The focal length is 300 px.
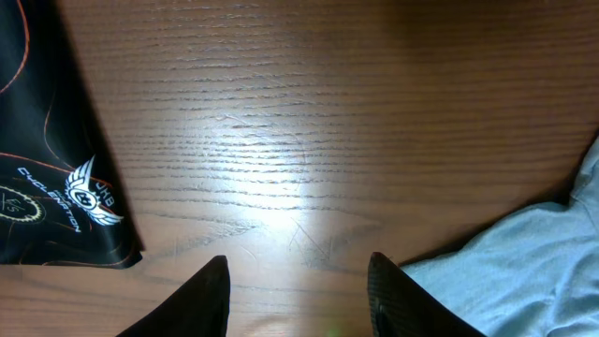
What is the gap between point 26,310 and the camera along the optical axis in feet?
0.829

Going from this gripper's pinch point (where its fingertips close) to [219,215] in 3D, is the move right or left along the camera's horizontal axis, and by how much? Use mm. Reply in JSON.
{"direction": "left", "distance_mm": 51}

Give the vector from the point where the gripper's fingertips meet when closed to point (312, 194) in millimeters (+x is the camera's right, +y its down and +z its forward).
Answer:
(10, -18, 97)

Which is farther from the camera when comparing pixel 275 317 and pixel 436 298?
pixel 275 317

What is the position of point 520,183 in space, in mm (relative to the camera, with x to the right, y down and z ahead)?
(138, 10, 185)

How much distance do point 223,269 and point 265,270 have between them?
0.145 m

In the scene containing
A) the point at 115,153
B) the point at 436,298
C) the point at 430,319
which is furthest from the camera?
the point at 436,298

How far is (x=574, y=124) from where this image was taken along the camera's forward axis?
0.545 feet

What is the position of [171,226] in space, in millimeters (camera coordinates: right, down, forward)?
(-85, 40, 206)

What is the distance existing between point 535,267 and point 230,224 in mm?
218

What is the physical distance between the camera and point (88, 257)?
20.8 centimetres

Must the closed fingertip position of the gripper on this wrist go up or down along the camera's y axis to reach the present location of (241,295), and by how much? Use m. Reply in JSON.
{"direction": "down", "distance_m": 0.066}

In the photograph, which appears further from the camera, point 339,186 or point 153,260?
point 153,260

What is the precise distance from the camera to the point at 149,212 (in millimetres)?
201

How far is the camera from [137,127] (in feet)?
0.565

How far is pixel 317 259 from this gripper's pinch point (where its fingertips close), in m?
0.129

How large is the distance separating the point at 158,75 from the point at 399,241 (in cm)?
18.2

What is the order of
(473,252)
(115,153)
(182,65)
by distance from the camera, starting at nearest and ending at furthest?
(182,65), (115,153), (473,252)

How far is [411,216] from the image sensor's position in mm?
198

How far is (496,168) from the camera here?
0.591 feet

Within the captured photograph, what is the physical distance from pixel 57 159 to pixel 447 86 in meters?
0.215

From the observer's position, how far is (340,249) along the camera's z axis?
213mm

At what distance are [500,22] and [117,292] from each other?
1.014 feet

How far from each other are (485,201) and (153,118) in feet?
0.680

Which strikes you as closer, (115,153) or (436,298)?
(115,153)

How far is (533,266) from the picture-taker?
0.703ft

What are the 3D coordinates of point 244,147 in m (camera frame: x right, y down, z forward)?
(-0.030, -0.011, 0.177)
